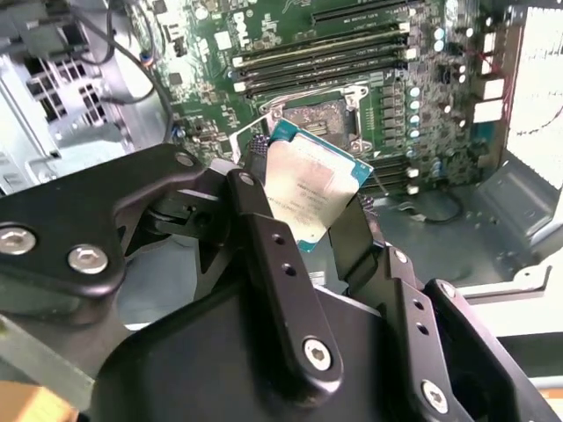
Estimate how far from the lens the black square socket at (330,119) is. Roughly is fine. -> Roughly 34 centimetres from the viewpoint.
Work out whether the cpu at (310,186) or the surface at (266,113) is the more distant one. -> The surface at (266,113), by depth.
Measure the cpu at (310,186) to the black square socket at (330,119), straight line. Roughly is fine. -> Somewhere around 21 centimetres.
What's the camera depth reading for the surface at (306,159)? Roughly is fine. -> I'd say 14 centimetres.
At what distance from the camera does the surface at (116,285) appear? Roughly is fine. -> The camera is 6 centimetres from the surface at (116,285).
